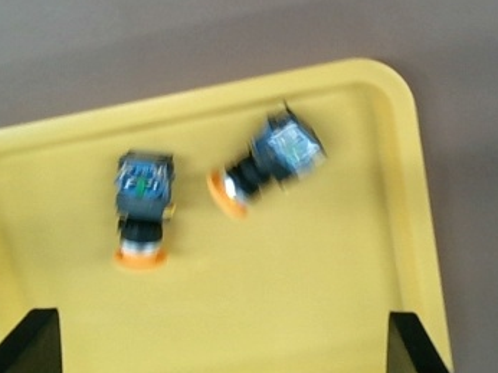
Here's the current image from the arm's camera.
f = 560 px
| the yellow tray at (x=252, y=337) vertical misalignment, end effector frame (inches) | down by 5.4 |
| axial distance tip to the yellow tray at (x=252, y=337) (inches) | 9.9 |
